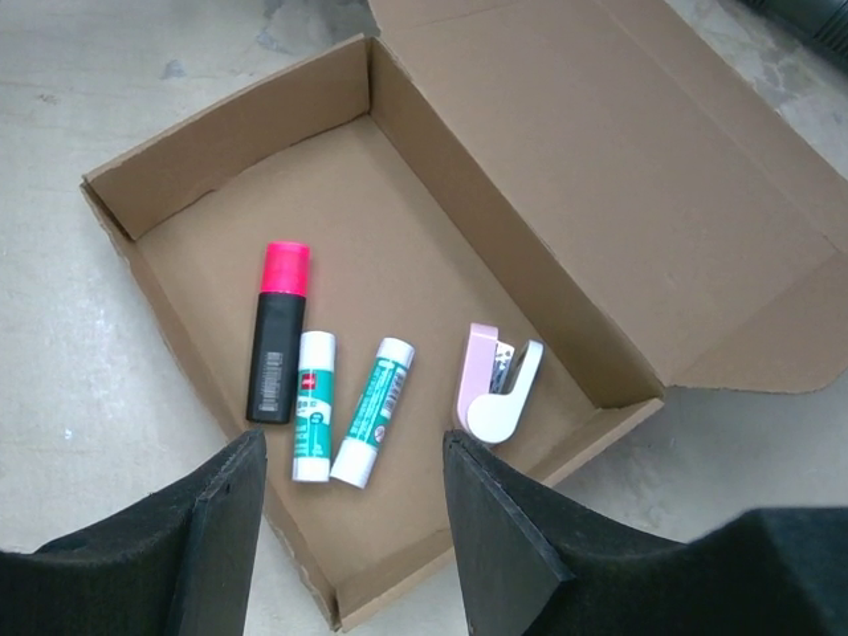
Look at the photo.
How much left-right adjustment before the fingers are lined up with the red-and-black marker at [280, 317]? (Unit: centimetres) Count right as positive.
-4.5

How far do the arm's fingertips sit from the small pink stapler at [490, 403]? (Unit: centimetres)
16.9

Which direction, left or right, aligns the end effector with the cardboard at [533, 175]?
right

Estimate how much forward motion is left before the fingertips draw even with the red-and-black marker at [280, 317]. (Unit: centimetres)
14.4

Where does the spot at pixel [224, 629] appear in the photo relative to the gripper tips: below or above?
below

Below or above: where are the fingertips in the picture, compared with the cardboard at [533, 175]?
below

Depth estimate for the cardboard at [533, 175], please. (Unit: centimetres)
31.7

